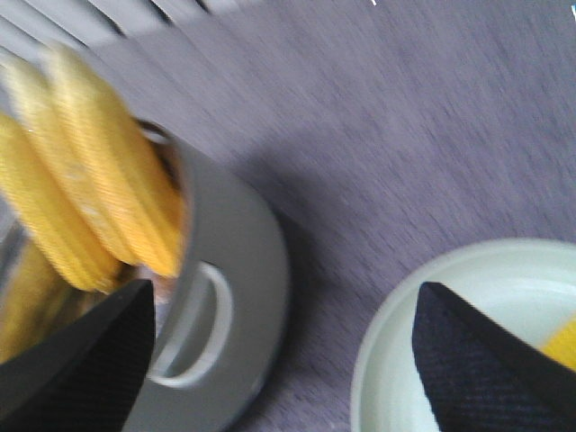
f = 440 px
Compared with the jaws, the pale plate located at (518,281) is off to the right.
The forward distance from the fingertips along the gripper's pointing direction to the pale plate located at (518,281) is 6 inches.
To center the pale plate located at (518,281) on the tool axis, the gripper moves 6 inches to the right and 3 inches down.
